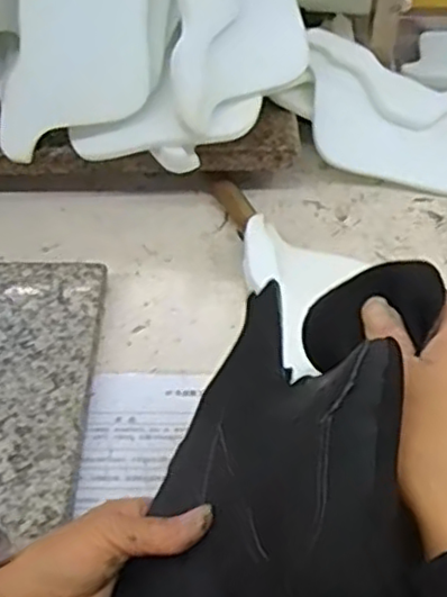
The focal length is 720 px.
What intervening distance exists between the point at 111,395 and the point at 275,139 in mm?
273

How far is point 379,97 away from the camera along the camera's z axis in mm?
695

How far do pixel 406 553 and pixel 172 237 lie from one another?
437mm

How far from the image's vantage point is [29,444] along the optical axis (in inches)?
20.04

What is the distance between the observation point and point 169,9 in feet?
2.027

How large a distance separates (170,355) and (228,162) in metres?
0.190

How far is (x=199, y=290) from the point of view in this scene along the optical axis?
62.2 cm

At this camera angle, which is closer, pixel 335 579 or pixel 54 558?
pixel 335 579

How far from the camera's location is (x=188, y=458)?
403 mm

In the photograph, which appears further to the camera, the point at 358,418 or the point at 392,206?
the point at 392,206

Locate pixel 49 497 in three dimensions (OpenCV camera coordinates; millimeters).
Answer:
(-115, 131, 486)

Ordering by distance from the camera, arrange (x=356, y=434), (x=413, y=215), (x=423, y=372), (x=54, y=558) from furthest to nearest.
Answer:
(x=413, y=215), (x=54, y=558), (x=423, y=372), (x=356, y=434)

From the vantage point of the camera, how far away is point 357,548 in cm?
26.1

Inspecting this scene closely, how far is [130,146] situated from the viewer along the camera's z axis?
24.52 inches

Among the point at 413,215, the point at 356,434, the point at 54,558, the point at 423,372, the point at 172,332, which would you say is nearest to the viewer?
the point at 356,434

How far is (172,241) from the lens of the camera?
65.1cm

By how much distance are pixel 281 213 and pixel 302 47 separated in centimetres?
14.8

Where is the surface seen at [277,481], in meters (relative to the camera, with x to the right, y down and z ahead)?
(0.024, 0.081, 0.320)

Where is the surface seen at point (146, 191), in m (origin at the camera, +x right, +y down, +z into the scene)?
(-0.073, -0.102, 0.692)

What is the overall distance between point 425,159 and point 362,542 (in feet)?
1.667

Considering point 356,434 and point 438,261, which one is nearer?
point 356,434

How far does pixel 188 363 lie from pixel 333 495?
32.4cm

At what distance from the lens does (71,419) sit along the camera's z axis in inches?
20.46
